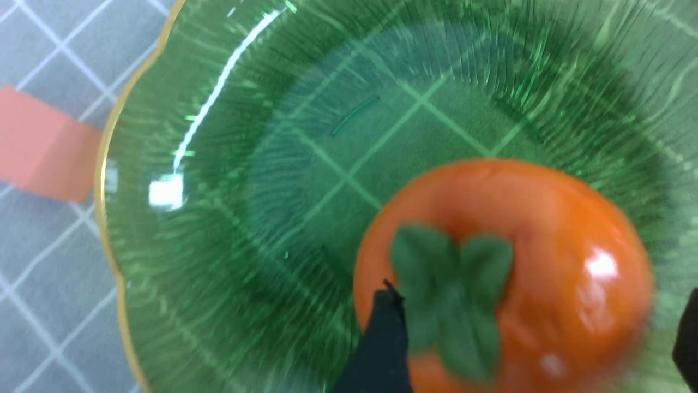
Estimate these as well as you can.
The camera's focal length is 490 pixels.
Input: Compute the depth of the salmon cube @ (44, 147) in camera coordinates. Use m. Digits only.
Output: 0.207
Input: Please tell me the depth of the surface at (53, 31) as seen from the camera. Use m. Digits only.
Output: 0.278
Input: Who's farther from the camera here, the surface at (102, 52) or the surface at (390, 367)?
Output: surface at (102, 52)
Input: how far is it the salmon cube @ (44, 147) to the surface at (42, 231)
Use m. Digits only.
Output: 0.062
